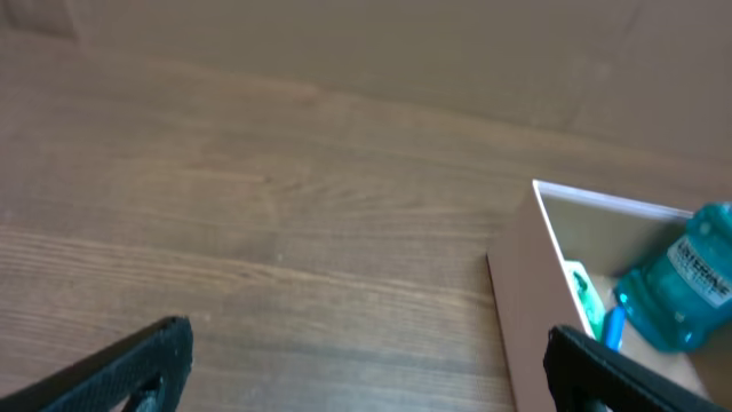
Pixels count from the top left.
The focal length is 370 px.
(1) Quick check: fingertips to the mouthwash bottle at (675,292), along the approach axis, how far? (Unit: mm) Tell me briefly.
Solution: Around 193 mm forward.
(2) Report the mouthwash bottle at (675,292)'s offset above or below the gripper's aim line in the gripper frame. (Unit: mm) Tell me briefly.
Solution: Move the gripper 142 mm down.
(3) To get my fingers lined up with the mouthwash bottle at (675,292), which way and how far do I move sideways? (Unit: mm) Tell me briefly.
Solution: 277 mm right, more or less.
